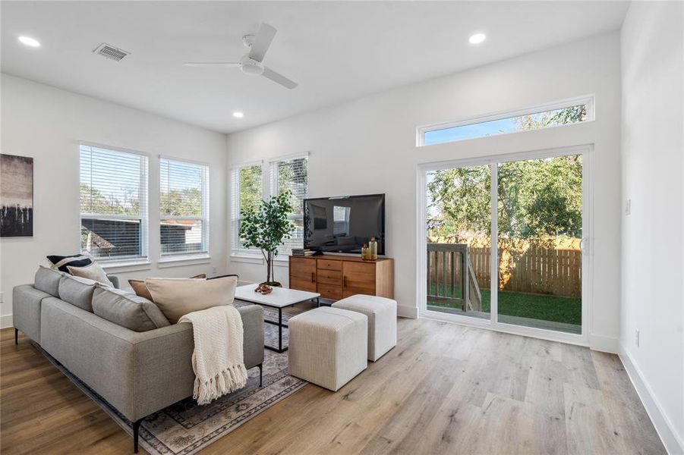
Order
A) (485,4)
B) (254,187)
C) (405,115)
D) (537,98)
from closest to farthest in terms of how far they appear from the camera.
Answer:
(485,4), (537,98), (405,115), (254,187)

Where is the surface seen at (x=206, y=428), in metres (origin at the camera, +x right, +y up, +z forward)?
(-0.78, -1.15, 1.84)

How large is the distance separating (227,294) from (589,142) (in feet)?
11.5

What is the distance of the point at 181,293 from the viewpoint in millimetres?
1912

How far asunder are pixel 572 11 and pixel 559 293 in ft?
8.56

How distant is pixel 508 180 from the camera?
11.7 ft

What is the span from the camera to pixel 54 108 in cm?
410

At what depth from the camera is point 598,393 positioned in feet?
7.40

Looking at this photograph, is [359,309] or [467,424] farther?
[359,309]

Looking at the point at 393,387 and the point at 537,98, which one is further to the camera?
the point at 537,98

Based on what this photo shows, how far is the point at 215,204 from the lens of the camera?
6094 mm

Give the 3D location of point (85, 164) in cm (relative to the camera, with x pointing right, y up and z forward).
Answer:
(-352, 87, 441)

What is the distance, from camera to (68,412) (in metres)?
2.00

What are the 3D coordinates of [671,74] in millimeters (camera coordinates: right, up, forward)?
(1792, 832, 1749)

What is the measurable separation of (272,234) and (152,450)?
248 cm

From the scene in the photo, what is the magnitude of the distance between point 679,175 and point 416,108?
286 cm

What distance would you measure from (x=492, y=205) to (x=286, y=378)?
2.82 metres

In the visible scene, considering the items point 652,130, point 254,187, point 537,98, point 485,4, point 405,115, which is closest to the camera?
point 652,130

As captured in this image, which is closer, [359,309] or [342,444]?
[342,444]

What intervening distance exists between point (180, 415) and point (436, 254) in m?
3.15

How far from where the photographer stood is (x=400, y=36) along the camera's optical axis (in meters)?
3.07

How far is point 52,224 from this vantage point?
4070 millimetres

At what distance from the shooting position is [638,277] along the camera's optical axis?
7.75 feet
